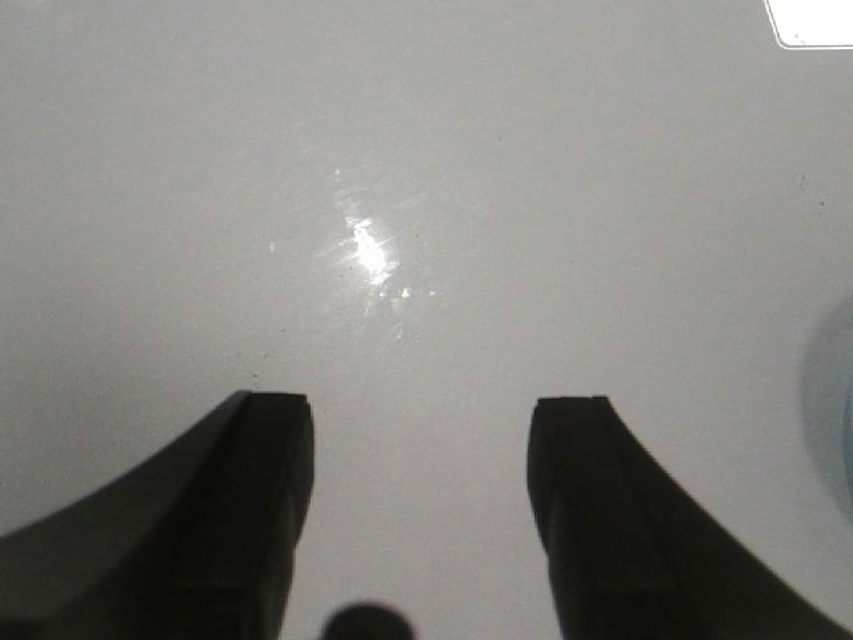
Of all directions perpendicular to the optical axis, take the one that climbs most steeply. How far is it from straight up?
67°
